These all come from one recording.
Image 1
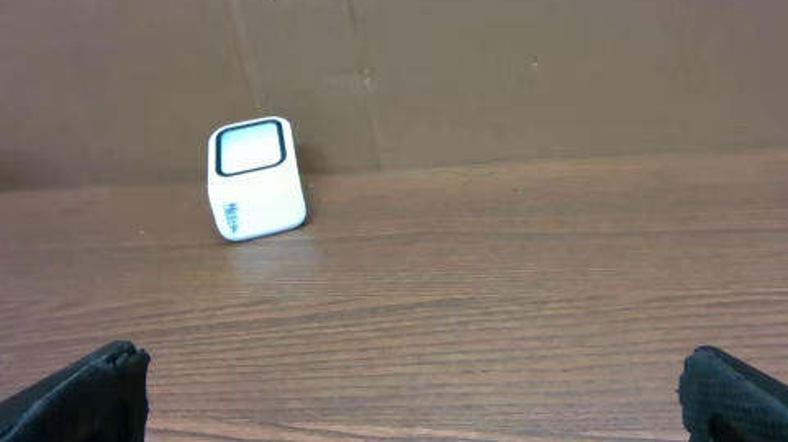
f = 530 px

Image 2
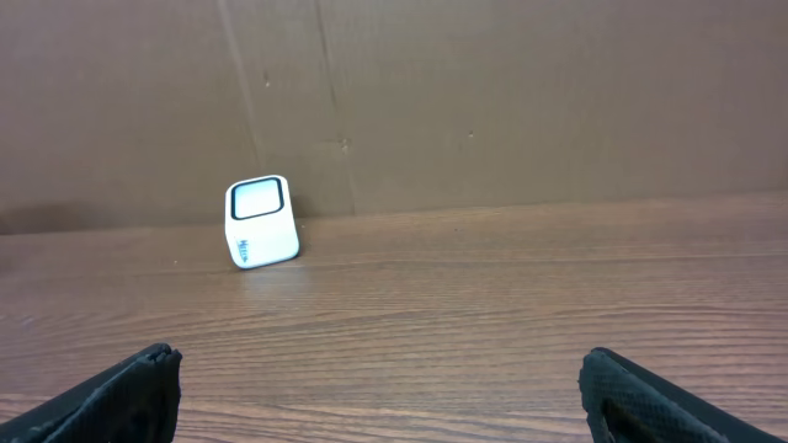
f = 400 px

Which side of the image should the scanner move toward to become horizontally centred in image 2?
right
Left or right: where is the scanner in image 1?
left
